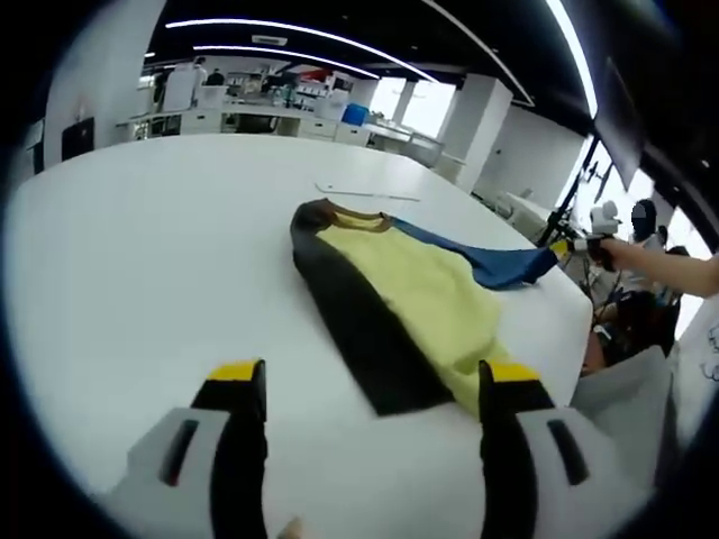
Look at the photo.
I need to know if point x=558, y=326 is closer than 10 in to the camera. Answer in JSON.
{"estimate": false}
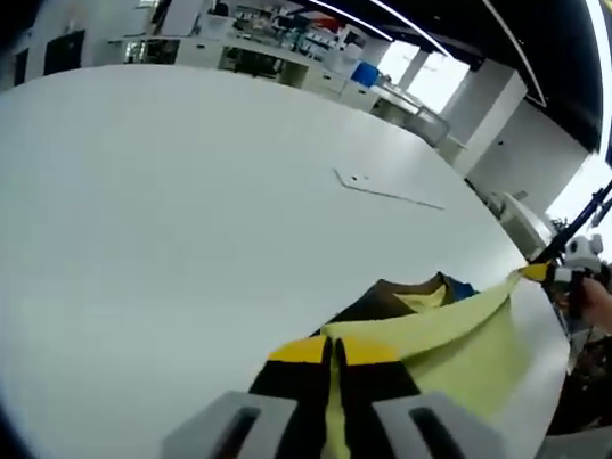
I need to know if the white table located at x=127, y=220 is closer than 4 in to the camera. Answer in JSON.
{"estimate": false}
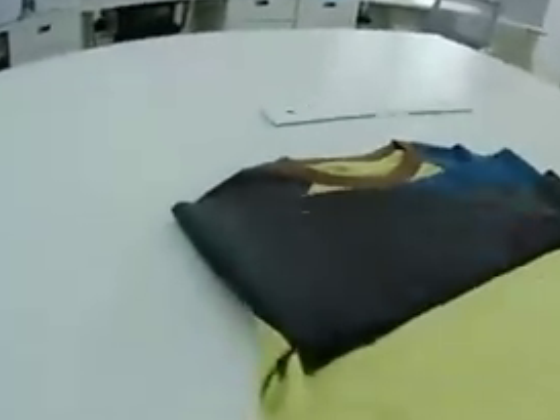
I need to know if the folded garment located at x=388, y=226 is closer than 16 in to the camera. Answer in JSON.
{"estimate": true}
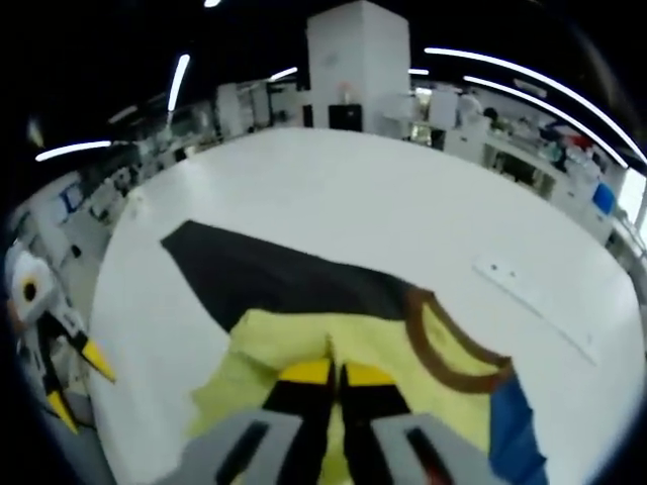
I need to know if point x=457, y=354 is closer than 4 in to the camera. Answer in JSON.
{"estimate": false}
